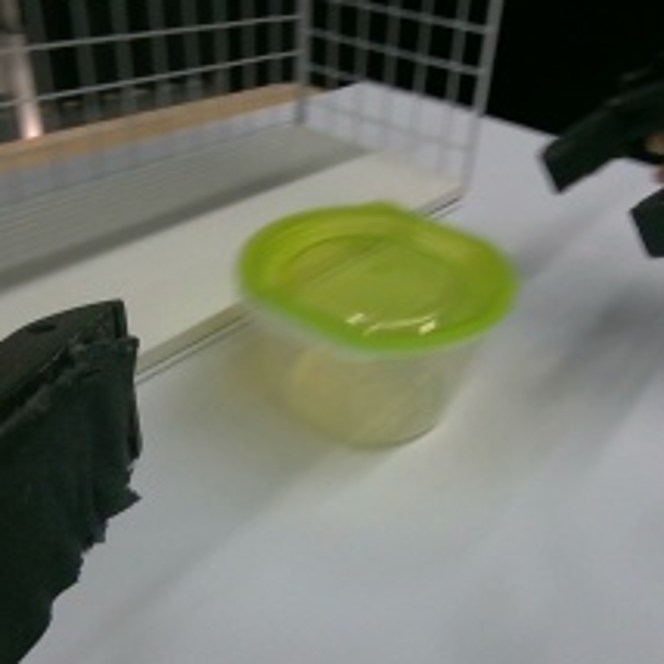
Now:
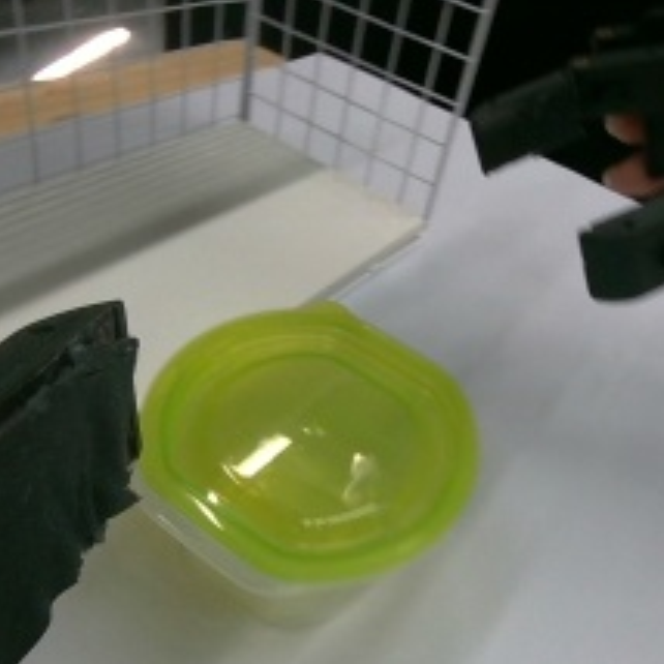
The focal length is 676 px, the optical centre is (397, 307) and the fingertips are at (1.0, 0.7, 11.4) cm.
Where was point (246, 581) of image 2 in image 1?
[332, 350]
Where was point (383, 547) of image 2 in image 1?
[439, 332]
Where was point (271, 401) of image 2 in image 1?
[338, 264]
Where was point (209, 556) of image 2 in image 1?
[302, 335]
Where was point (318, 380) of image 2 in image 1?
[375, 251]
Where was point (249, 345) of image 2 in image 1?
[318, 229]
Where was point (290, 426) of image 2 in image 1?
[354, 277]
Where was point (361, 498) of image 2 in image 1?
[416, 311]
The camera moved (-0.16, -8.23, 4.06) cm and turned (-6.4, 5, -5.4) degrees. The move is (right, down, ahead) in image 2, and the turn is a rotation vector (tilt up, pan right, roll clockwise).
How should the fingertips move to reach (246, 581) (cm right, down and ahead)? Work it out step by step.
Match in image 1: (332, 350)
Lens distortion: small
With the camera's turn undone = (332, 350) rotated by (6.4, -5, 5.4) degrees = (272, 265)
Disparity in y = 265 - 581 = -316 px
Pixels from centre = 265 - 307 = -42 px
Depth = (focal length × move down - pixels from centre × move ahead) / disparity = (676 × (-8.23) - (-42) × 4.06) / (-316) = (-5563.48 - (-170.52)) / (-316) = -5392.96 / (-316) = 17.1 cm
Right of the camera = (x - centre x) × depth / focal length = (246 - 397) × 17.1 / 676 = -3.8 cm
Down from the camera = (y - centre y) × depth / focal length = (581 - 307) × 17.1 / 676 = 6.9 cm
Offset = (right, down, depth) - fingertips = (-3.8, 6.9, 17.1) - (1.0, 0.7, 11.4) = (-4.8, 6.2, 5.7) cm
Between the fingers? no
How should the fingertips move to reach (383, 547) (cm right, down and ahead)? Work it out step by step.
Match in image 1: (439, 332)
Lens distortion: small
With the camera's turn undone = (439, 332) rotated by (6.4, -5, 5.4) degrees = (381, 258)
Disparity in y = 258 - 547 = -289 px
Pixels from centre = 258 - 307 = -49 px
Depth = (focal length × move down - pixels from centre × move ahead) / disparity = (676 × (-8.23) - (-49) × 4.06) / (-289) = (-5563.48 - (-198.94)) / (-289) = -5364.54 / (-289) = 18.6 cm
Right of the camera = (x - centre x) × depth / focal length = (383 - 397) × 18.6 / 676 = -0.4 cm
Down from the camera = (y - centre y) × depth / focal length = (547 - 307) × 18.6 / 676 = 6.6 cm
Offset = (right, down, depth) - fingertips = (-0.4, 6.6, 18.6) - (1.0, 0.7, 11.4) = (-1.4, 5.9, 7.2) cm
Between the fingers? no
